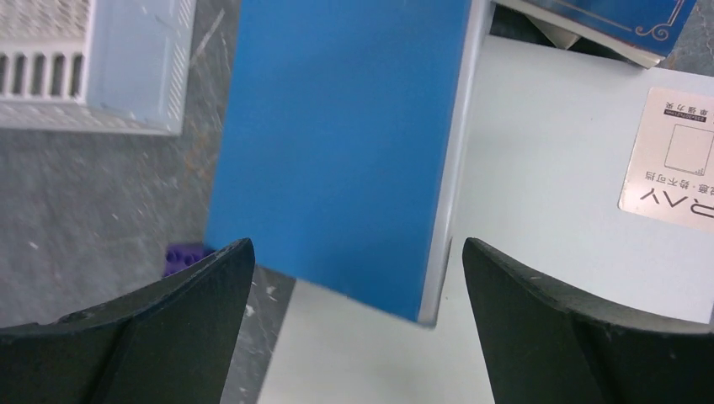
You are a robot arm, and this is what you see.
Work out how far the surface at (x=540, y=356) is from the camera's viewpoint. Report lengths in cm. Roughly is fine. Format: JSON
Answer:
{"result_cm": 9}
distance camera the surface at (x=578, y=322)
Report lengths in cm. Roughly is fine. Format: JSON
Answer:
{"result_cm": 7}
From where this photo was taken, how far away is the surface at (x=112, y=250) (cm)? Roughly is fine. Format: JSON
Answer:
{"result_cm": 33}
